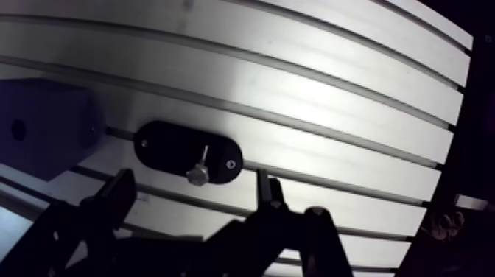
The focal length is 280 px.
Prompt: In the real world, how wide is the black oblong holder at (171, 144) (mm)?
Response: about 44 millimeters

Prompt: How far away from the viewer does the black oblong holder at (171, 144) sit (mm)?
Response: about 250 millimeters

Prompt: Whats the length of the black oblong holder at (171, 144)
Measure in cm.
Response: about 10.5 centimeters

